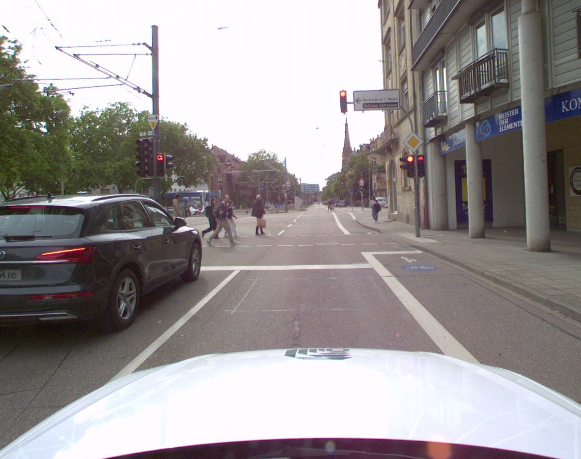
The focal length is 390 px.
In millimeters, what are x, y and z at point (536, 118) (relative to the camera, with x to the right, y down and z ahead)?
(5944, -2632, 9009)

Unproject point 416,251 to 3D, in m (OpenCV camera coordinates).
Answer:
(3.46, 0.59, 10.67)

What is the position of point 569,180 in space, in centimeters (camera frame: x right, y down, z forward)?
(987, -168, 1330)

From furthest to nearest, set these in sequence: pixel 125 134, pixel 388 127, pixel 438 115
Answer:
pixel 125 134 > pixel 388 127 > pixel 438 115

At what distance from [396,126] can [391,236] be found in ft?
29.8

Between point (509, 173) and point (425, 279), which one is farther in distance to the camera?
point (509, 173)

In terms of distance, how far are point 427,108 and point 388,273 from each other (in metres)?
9.80

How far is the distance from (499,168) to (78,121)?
7984 centimetres

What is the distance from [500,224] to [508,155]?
9.78 feet

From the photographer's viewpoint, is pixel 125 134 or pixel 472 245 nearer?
pixel 472 245

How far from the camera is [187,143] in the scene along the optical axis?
75954 millimetres

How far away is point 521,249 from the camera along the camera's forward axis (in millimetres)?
9695

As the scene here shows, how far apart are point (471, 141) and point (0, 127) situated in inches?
1442

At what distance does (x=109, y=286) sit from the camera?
4.43 meters

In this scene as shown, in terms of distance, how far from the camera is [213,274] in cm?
824

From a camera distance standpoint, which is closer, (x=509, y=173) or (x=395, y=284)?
(x=395, y=284)

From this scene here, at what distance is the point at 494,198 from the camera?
16514mm

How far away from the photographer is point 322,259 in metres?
10.0

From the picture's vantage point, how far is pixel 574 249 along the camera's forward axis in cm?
919

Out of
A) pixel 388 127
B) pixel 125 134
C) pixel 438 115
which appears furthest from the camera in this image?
pixel 125 134

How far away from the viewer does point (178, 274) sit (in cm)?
683

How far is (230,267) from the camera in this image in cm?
907

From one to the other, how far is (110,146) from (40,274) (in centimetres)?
8458
